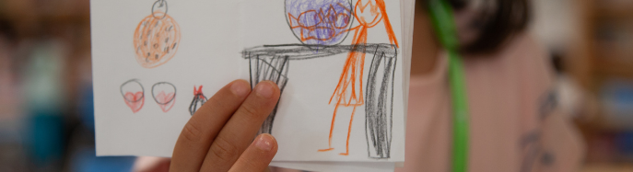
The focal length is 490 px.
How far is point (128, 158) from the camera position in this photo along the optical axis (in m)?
0.91

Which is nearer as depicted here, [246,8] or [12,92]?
[246,8]

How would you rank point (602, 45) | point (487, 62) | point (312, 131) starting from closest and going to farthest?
point (312, 131) < point (487, 62) < point (602, 45)

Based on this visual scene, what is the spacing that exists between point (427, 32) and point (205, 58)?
41 centimetres

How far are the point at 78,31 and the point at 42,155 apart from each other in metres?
0.81

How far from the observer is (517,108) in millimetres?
753

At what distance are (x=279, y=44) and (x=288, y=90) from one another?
0.05 m

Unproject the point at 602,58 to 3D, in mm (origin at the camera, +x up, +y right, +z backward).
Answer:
(161, 1663, -2812)

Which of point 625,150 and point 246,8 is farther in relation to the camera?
point 625,150

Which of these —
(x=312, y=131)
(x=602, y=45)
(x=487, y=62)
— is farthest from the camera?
(x=602, y=45)

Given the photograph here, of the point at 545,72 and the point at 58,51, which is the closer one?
the point at 545,72

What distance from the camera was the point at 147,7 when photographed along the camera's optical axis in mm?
497

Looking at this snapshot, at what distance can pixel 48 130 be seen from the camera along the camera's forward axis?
2904 mm

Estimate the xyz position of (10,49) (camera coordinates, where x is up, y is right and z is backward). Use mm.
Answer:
(217, -1809, -3006)

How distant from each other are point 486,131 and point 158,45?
482 mm

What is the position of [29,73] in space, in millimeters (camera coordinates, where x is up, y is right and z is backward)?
(74, -1670, -2954)

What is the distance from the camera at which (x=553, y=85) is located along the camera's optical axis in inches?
31.2

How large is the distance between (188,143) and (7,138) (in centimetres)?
314

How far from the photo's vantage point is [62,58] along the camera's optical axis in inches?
121

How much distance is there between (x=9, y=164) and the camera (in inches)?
120

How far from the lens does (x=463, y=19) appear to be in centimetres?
78

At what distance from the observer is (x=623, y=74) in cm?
279

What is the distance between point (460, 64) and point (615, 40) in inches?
102
